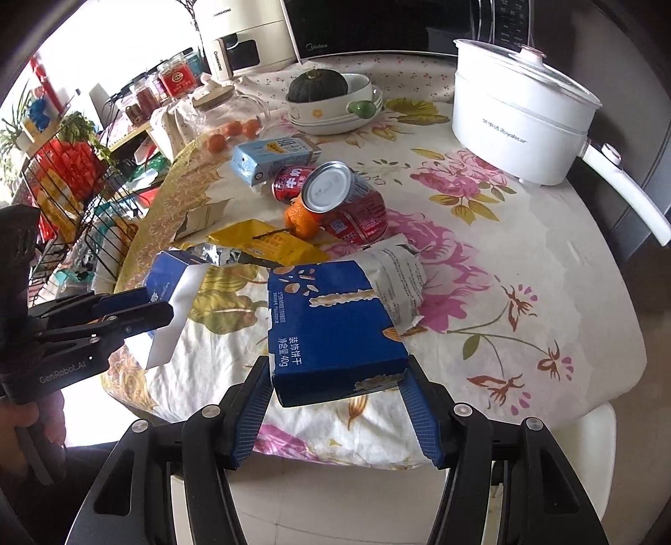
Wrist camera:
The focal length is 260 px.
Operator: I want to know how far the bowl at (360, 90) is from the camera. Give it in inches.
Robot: around 11.9 inches
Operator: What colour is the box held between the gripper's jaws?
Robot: Dark blue
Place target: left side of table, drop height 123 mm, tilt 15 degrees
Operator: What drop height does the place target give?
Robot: 123 mm
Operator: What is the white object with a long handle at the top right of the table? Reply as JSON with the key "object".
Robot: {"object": "electric cooking pot with a lid"}
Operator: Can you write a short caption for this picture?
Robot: A gripper picks up a snack box from a cluttered table with a flowery cover.
